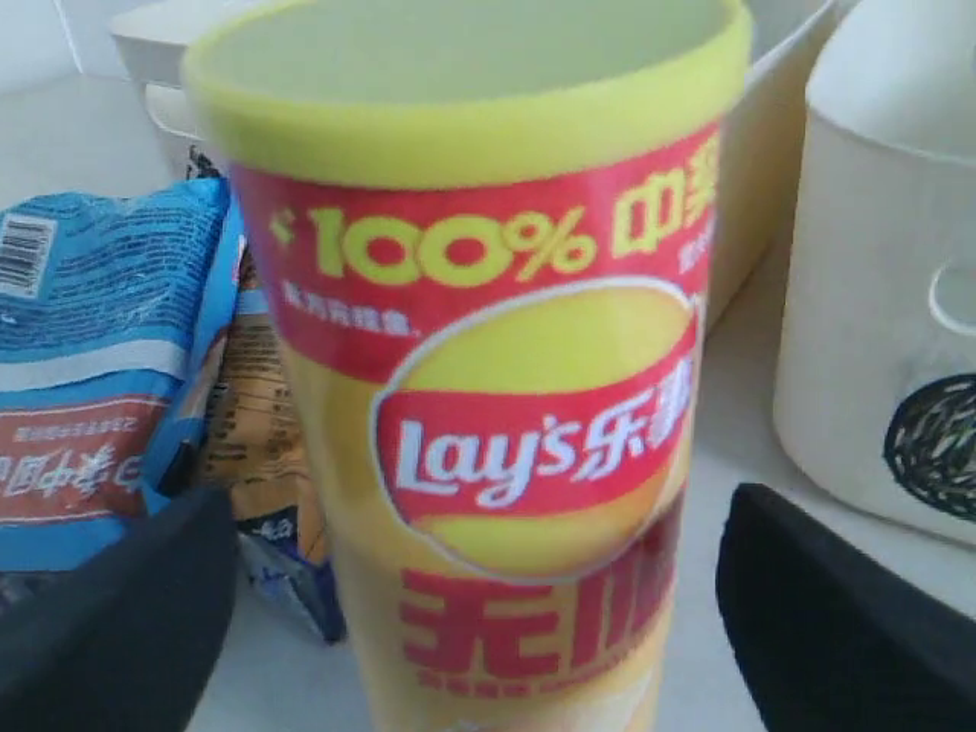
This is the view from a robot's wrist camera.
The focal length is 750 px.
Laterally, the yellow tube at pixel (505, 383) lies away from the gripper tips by 0.003 m right.
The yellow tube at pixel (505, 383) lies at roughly 0.092 m from the camera.
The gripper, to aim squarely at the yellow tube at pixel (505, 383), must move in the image up.
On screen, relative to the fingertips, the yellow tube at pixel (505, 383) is higher.
